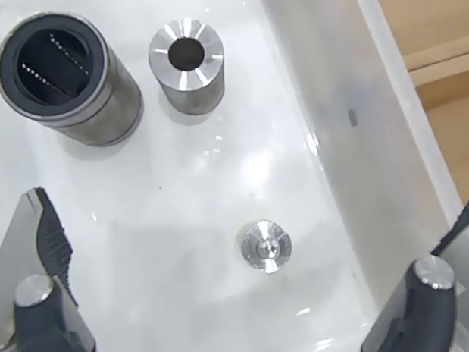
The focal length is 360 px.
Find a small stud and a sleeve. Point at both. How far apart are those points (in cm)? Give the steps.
Small stud: pixel (267, 246), depth ~ 22.6 cm
Sleeve: pixel (188, 73), depth ~ 18.4 cm
Difference across the image ~ 10.6 cm
Depth difference = 22.6 - 18.4 = 4.2 cm
Total distance = sqrt(difference across the image**2 + depth difference**2) = sqrt(10.6**2 + 4.2**2) = 11.4 cm
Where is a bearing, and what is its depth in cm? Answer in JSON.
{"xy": [67, 81], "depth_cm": 19.9}
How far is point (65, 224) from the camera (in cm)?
22.3
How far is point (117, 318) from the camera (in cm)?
21.9
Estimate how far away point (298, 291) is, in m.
0.22
